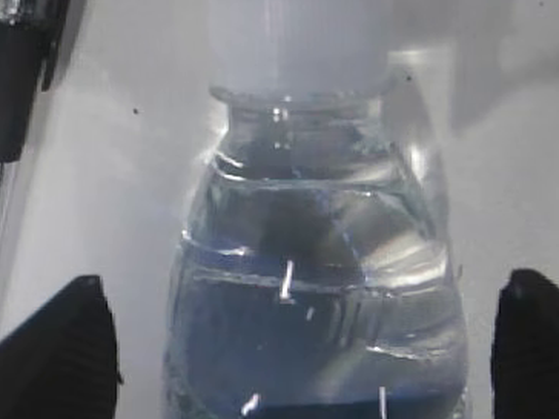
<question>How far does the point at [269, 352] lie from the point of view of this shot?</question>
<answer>Maybe 0.16 metres.</answer>
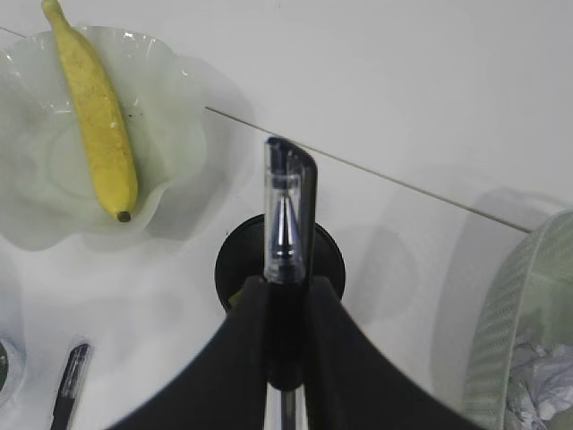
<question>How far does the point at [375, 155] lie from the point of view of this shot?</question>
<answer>Maybe 0.44 metres.</answer>
